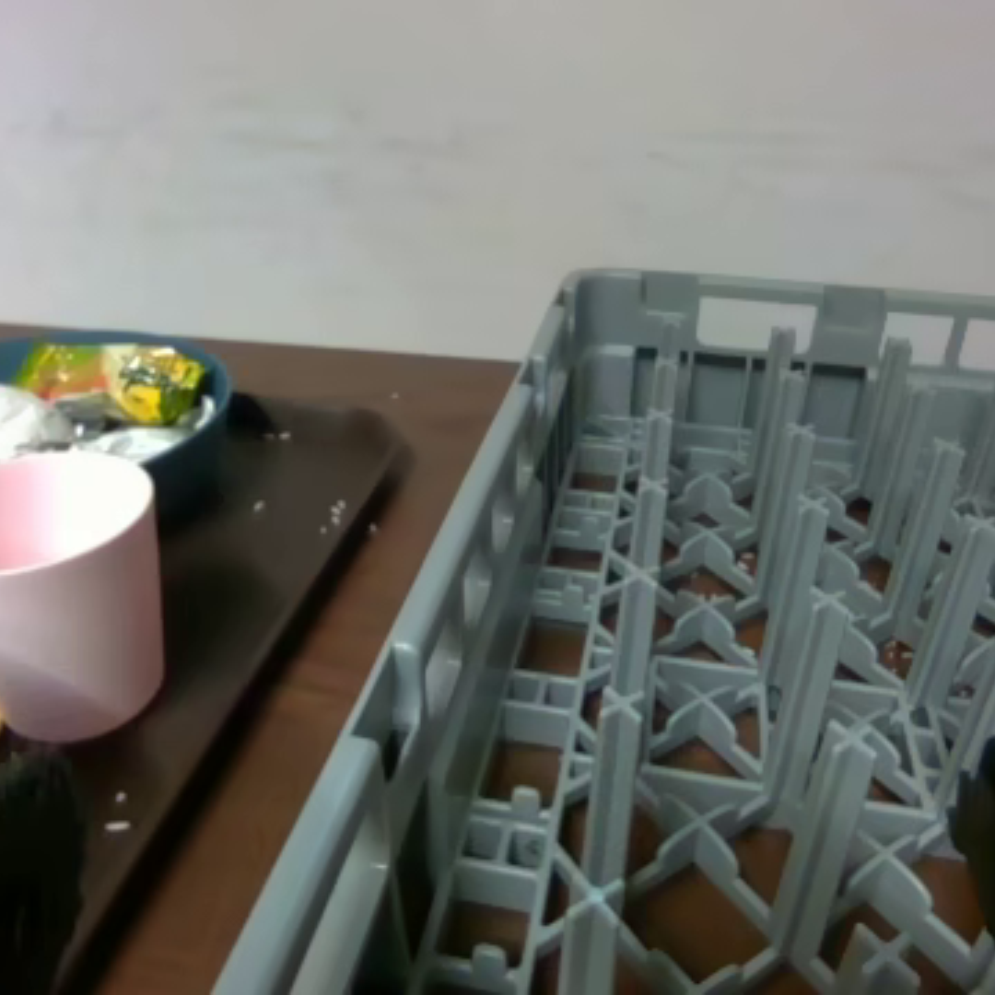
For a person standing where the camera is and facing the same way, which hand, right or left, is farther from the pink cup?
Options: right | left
right
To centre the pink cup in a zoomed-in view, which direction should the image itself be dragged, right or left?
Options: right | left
right
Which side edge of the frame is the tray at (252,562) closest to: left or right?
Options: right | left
left
